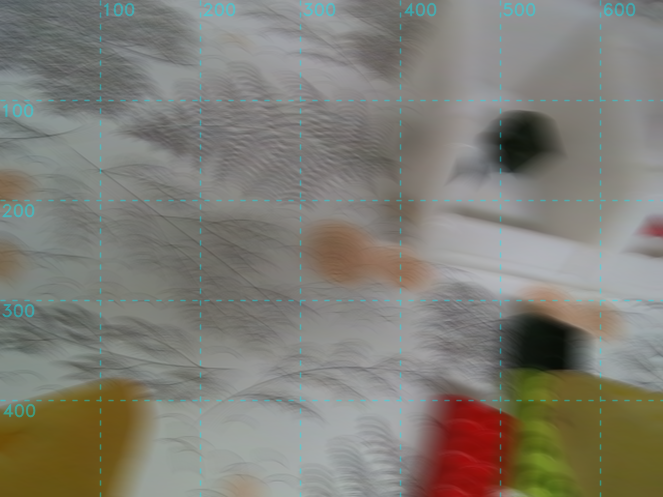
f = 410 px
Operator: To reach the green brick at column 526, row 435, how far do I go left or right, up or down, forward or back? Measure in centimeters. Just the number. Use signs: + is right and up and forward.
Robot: 10, -11, 8
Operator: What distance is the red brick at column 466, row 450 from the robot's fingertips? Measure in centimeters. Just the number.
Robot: 14
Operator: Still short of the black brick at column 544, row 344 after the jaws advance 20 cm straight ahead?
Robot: No.
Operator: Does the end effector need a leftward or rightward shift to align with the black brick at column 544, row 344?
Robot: right
